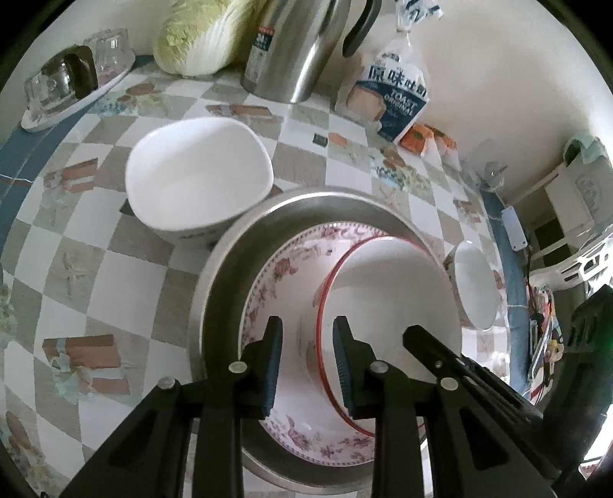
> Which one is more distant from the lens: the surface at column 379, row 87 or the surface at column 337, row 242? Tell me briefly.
The surface at column 379, row 87.
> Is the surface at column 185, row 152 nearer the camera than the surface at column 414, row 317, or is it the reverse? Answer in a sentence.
The surface at column 414, row 317 is the nearer one.
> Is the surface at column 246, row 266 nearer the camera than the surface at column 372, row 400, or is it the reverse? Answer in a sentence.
The nearer one is the surface at column 372, row 400.
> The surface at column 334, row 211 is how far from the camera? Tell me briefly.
17.5 centimeters, roughly.
